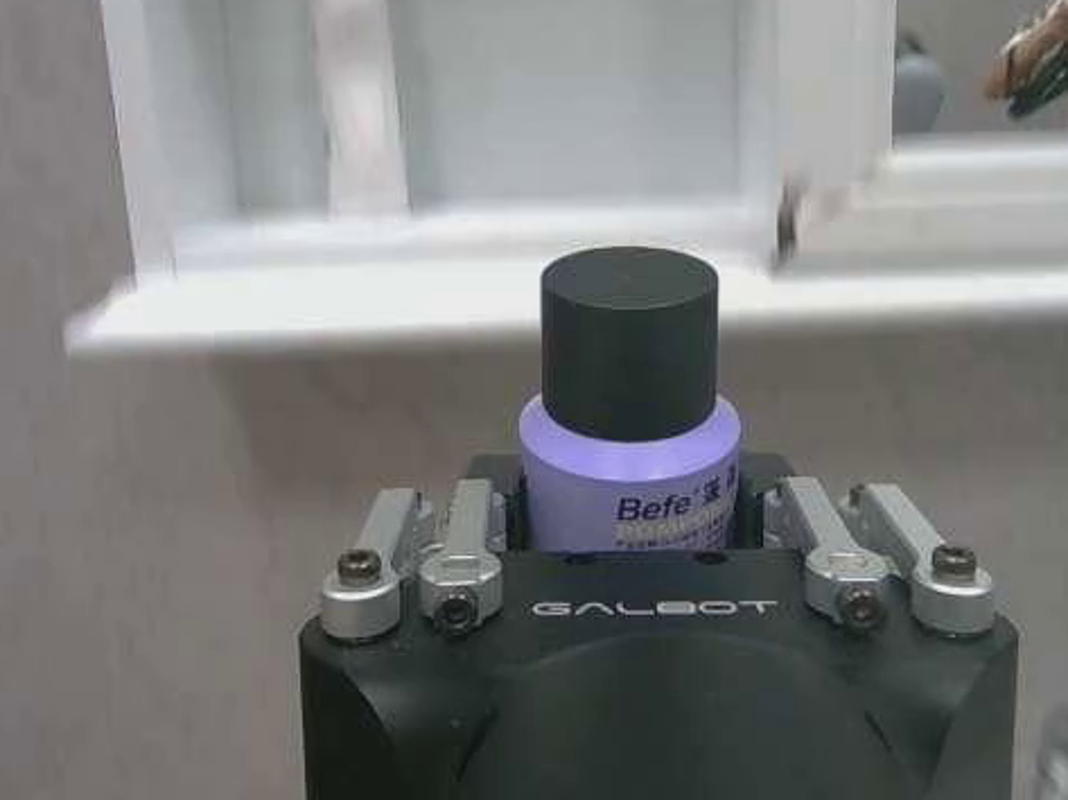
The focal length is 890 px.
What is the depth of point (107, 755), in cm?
55.1
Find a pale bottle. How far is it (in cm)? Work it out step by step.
Location: (355, 55)
Edge pixels: (315, 57), (391, 49)
Apparent span = √((391 - 315)² + (57 - 49)²) = 76 px
Actual span ≈ 3.5 cm
Distance = focal length · actual span / apparent span = 890 · 3.5 / 76 = 41.0 cm
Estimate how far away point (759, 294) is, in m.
0.37
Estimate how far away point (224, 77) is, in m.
0.45
